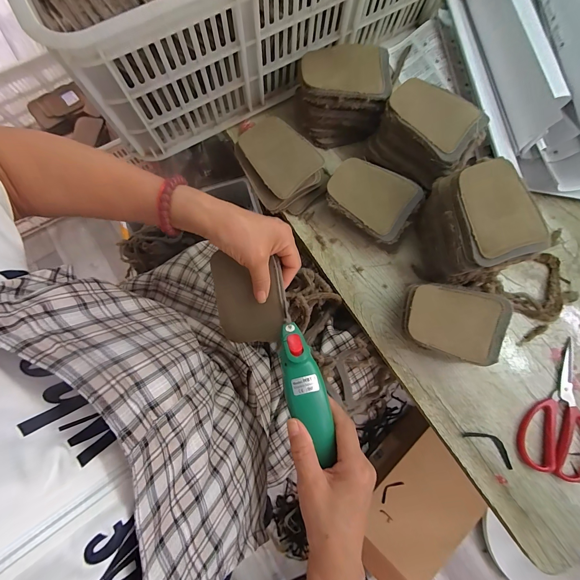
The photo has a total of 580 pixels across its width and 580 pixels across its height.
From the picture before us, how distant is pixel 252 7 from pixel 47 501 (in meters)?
0.487

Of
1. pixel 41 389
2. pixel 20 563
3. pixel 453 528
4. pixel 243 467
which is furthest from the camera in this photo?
pixel 453 528

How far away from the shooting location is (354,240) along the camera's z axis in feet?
1.493

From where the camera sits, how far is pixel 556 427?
407mm

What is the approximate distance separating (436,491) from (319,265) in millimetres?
739

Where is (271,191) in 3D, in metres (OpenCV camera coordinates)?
(-0.026, -0.143, 0.415)

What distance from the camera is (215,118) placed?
1.524ft

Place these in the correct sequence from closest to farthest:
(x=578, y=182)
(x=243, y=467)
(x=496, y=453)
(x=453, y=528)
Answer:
(x=243, y=467) → (x=496, y=453) → (x=578, y=182) → (x=453, y=528)

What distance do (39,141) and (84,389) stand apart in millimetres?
230

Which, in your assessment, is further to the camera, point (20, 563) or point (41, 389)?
point (41, 389)

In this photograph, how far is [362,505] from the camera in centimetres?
24.3

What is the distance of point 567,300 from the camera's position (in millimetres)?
446

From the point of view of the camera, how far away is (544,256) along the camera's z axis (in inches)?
17.99

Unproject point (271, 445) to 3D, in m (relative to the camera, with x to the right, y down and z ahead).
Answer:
(-0.026, 0.226, 0.417)

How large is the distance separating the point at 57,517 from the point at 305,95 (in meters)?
0.500

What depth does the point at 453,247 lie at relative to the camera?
0.371 m

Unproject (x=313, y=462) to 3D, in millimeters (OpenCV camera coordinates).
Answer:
(20, 152, 253)

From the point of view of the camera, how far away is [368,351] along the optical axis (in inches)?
17.32

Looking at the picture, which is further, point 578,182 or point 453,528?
point 453,528

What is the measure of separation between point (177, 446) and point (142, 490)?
0.035 m

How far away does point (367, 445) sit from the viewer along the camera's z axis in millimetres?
919

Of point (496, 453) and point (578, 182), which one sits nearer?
point (496, 453)

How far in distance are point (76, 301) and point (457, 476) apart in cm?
92.7
